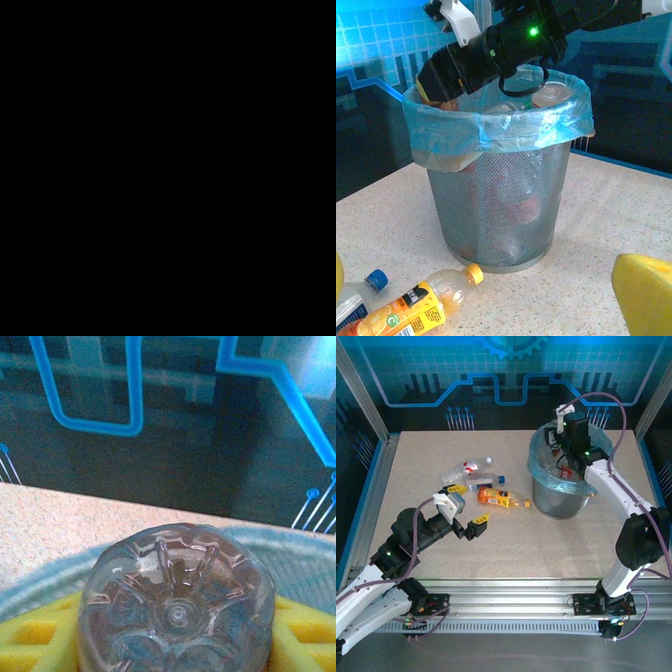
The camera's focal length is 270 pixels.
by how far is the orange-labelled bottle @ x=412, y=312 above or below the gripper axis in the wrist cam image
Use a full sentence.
In the tool frame, the up-or-down offset from the tool line to the orange-labelled bottle @ x=412, y=312 is 25.0 cm down.

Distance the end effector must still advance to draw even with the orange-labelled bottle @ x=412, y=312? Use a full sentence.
Only counting the approach direction, the orange-labelled bottle @ x=412, y=312 is forward of the fingertip plane by 15.6 cm.

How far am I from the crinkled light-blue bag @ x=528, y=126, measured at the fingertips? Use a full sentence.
The crinkled light-blue bag @ x=528, y=126 sits 21.9 cm from the gripper's fingertips.

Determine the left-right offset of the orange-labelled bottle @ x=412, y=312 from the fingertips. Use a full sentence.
Relative to the jaws, the side-to-side position of the orange-labelled bottle @ x=412, y=312 is 8.0 cm left.

